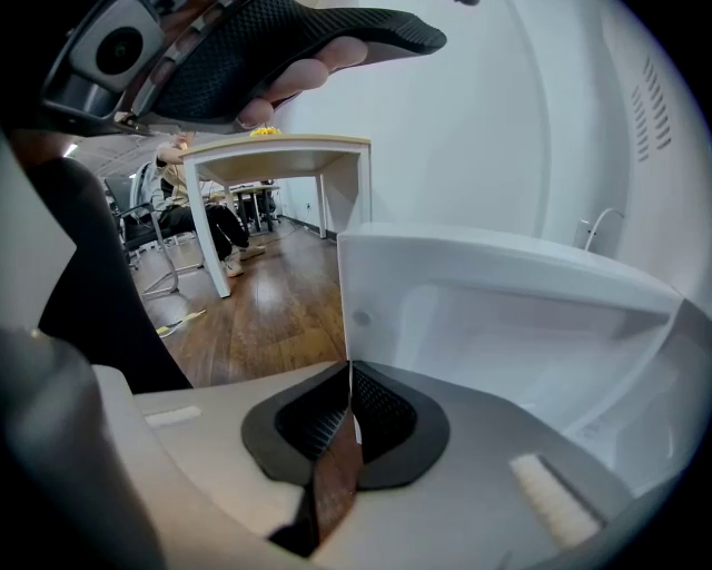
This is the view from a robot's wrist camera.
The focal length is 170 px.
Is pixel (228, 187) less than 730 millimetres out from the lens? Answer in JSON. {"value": false}
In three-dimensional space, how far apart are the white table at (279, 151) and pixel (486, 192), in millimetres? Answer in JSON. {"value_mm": 823}
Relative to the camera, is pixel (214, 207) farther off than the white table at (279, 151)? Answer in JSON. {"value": true}
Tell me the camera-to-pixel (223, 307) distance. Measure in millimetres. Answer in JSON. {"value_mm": 686}
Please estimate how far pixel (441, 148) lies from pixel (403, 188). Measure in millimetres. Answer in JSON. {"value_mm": 160}
